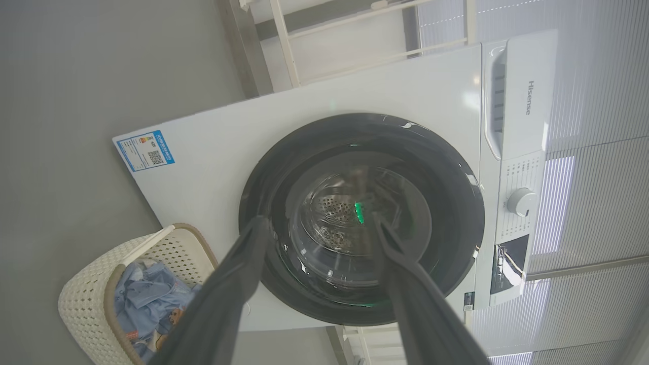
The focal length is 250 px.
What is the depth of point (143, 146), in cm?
47.4
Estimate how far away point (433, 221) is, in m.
0.482
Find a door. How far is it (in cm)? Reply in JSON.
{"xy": [456, 203], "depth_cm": 43.8}
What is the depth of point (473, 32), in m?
0.877
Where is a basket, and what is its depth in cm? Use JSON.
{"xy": [81, 315], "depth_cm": 33.1}
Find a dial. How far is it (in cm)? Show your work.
Position in the image: (521, 202)
Opposite edges: (514, 213), (528, 188)
Span in the image = √((528 - 514)² + (213 - 188)²) = 29 px
Actual span ≈ 5.1 cm
Depth = focal length × actual span / span in the image = 250 × 5.1 / 29 = 44.0 cm
